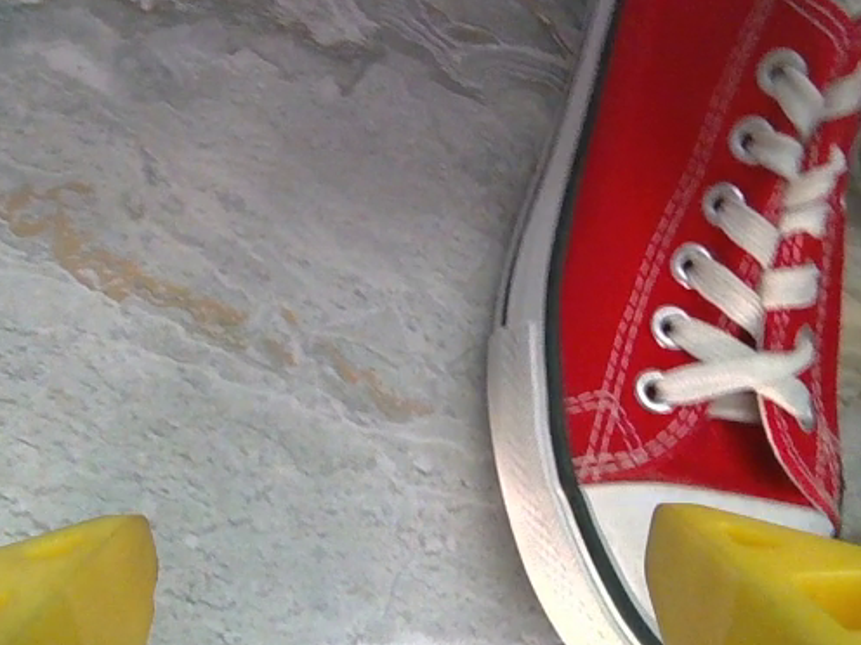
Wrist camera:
Query: How far would my fingertips travel in a straight line to get to the shoe at <662, 371> in meters? Leave out the unit.
Result: 0.090
